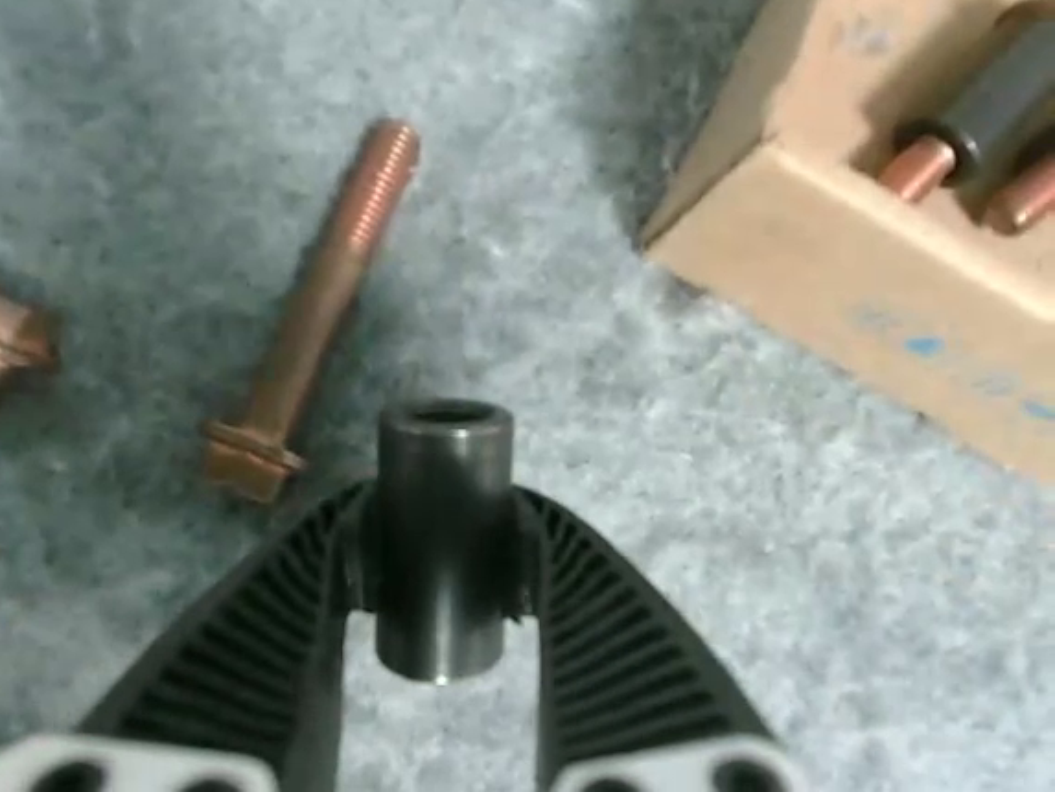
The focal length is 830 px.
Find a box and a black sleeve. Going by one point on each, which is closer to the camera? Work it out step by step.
Box: pixel (881, 323), depth: about 13.9 cm
Black sleeve: pixel (444, 544), depth: about 11.0 cm
Compare the depths: 11.0 < 13.9
Closer: black sleeve
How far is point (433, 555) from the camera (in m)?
0.110
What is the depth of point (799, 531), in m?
0.157
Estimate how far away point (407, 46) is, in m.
0.163
